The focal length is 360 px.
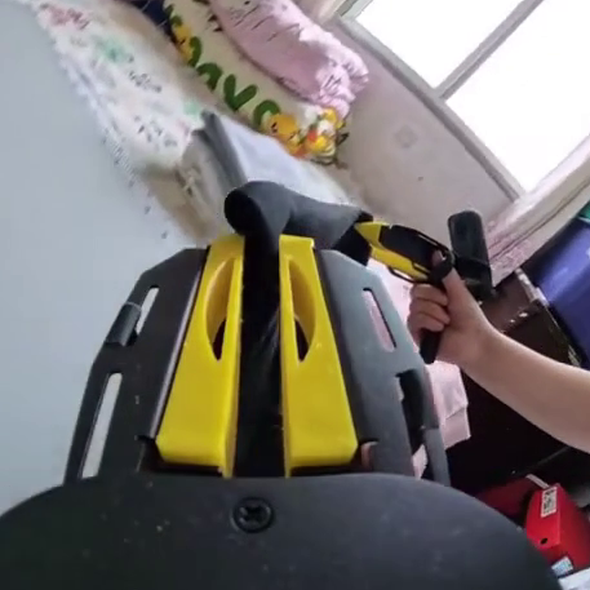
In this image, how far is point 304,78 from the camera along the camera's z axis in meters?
1.10

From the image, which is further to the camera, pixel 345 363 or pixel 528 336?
pixel 528 336

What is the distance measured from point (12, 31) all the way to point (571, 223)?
2152 mm

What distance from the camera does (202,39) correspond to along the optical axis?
114.4 cm

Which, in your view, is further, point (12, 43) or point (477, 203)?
point (477, 203)

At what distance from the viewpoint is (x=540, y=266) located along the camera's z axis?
4.500ft

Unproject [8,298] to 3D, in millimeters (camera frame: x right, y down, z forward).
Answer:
(-318, 18, 326)

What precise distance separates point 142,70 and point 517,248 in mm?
1619

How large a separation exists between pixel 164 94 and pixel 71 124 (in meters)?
0.43

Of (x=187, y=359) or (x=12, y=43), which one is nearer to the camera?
(x=187, y=359)

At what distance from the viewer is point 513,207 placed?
60.23 inches

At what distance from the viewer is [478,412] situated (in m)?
1.27

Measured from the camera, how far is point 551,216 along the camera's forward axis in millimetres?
1360

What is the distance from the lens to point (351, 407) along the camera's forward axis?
0.242 feet

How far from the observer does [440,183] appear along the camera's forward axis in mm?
1637

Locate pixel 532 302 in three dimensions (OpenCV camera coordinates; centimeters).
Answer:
(81.1, 5.5, 110.1)

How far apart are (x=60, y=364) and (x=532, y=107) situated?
211.2 cm

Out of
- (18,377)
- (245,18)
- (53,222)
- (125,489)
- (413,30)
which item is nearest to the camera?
(125,489)

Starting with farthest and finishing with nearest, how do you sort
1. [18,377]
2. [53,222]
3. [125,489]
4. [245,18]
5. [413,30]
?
[413,30] > [245,18] > [53,222] > [18,377] > [125,489]

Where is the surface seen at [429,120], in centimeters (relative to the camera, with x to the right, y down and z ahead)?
(67.8, -82.5, 156.8)

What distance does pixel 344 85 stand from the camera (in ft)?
4.13

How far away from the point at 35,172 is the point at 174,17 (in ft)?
3.97

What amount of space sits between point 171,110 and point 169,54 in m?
0.47
